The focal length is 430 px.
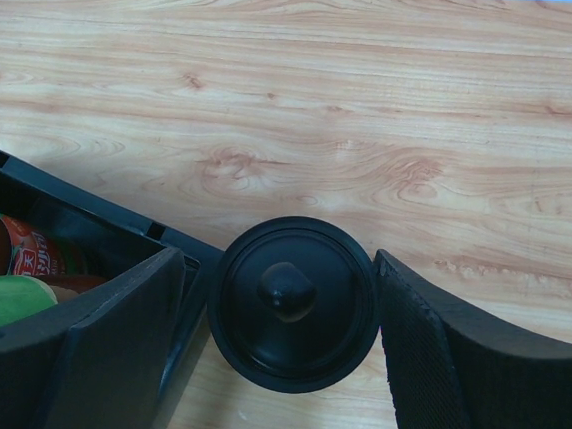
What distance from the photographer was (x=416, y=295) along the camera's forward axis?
3.87 inches

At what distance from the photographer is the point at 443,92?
11.30 inches

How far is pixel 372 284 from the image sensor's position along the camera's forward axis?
0.487ft

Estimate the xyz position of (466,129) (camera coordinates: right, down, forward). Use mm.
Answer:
(119, -56, 279)

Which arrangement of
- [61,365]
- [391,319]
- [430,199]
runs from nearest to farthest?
[61,365] < [391,319] < [430,199]

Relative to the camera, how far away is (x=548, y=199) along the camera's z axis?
26.3 centimetres

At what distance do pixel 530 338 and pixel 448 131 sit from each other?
9.03 inches

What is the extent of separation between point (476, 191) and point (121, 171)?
232 millimetres

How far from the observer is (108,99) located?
11.97 inches

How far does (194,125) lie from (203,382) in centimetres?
16.4

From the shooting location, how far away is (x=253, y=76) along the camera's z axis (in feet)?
0.985

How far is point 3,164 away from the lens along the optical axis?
20.9 centimetres

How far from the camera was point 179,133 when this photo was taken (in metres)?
0.293

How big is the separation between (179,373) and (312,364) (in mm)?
82

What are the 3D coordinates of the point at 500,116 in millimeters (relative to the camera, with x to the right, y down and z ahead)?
(142, -65, 280)

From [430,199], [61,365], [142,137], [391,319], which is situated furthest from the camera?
[142,137]

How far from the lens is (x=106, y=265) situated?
0.888 ft

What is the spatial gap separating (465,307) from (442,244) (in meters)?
0.177

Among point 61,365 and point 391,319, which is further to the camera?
point 391,319

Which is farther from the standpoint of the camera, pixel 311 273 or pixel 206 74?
pixel 206 74

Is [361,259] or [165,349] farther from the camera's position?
[361,259]

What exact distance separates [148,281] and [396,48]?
25.5 cm

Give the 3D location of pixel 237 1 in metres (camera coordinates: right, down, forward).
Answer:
(-0.036, -0.160, 0.318)
